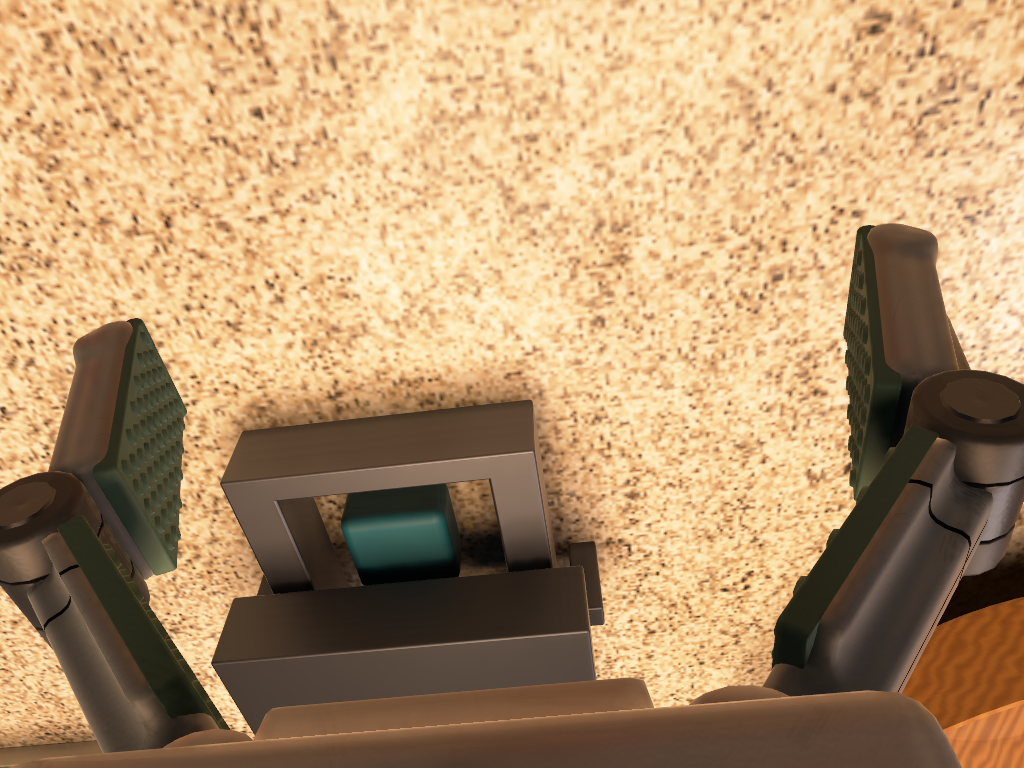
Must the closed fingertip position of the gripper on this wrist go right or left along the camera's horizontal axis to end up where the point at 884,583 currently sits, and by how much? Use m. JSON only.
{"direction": "right", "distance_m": 0.045}

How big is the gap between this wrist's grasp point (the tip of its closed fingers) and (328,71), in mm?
268

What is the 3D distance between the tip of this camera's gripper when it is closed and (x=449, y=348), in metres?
0.31

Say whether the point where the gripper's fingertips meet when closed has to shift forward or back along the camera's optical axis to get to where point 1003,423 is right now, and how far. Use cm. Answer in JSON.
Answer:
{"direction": "back", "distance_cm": 6.1}

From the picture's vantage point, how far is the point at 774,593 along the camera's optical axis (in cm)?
60.2

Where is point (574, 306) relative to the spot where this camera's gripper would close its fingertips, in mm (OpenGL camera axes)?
(39, 33, -291)

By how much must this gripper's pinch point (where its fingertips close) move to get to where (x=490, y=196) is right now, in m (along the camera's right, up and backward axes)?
(-0.008, 0.087, -0.251)

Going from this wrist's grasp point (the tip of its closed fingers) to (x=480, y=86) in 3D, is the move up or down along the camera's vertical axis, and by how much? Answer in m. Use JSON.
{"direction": "up", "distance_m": 0.132}

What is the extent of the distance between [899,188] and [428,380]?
28.4 cm

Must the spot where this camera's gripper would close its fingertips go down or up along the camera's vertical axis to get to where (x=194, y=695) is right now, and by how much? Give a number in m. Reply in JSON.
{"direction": "down", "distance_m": 0.047}

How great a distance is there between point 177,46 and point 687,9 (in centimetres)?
23.9

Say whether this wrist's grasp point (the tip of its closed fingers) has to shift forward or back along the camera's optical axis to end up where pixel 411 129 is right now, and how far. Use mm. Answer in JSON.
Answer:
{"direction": "forward", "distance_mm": 230}

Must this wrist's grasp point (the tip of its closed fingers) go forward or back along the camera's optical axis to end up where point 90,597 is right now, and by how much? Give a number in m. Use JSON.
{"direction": "back", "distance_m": 0.062}

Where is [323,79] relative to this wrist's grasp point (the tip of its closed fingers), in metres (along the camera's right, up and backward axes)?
(-0.088, 0.135, -0.216)

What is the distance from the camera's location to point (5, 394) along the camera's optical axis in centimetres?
48.4

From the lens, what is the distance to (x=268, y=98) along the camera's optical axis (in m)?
0.38

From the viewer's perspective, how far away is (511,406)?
19.04 inches

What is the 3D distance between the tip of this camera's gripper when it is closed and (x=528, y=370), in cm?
31.8

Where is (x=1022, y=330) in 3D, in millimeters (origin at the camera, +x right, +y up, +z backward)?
(303, 32, -460)

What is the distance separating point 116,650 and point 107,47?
36.4cm
